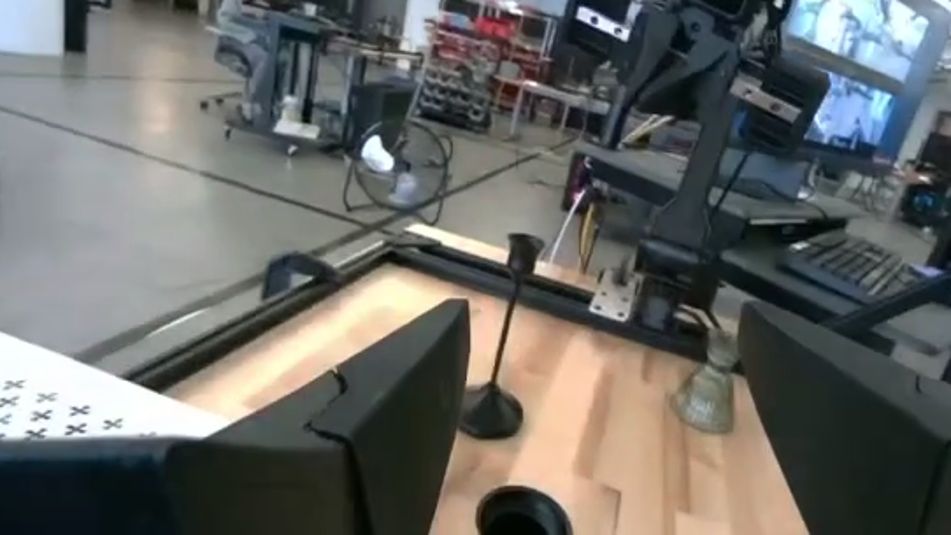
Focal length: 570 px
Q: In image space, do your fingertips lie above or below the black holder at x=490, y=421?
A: above
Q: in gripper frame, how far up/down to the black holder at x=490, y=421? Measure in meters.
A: 0.269 m down
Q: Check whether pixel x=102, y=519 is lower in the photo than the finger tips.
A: yes
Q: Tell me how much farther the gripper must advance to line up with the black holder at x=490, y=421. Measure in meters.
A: approx. 0.302 m
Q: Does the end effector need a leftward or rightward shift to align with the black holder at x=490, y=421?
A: left
